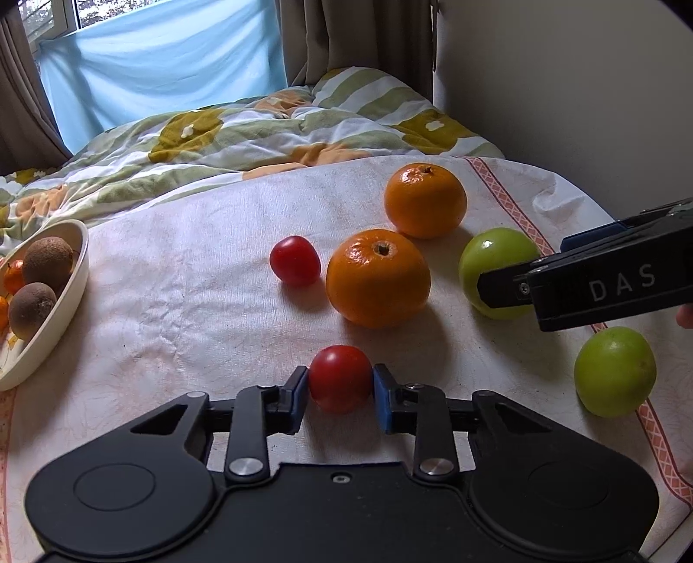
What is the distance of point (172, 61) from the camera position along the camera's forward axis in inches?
38.10

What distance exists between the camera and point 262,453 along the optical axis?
0.068 meters

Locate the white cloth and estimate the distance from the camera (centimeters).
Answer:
(173, 282), 21.9 centimeters

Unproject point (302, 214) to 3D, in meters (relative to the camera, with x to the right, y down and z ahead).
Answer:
(-0.032, -0.072, 0.260)

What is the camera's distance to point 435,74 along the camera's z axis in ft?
3.551

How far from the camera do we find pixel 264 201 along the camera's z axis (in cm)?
27.7

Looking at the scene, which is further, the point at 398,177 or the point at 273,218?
the point at 273,218

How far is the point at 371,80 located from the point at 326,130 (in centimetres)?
34.9

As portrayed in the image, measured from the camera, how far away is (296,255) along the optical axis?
19.8cm

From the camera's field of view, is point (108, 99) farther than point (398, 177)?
Yes

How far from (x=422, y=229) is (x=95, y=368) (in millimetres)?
250

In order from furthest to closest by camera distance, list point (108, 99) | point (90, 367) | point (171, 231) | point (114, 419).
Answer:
point (108, 99)
point (171, 231)
point (90, 367)
point (114, 419)

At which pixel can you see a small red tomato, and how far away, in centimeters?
(340, 376), 13.5 centimeters

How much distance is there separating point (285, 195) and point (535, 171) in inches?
9.92

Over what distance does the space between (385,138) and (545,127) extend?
469 mm

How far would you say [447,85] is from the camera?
3.404ft

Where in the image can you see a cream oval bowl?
(65, 303)

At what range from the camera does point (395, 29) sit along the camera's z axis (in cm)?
93.6

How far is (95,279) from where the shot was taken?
22.7 cm

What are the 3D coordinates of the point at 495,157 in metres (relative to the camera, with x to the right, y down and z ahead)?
(0.321, -0.300, 0.573)
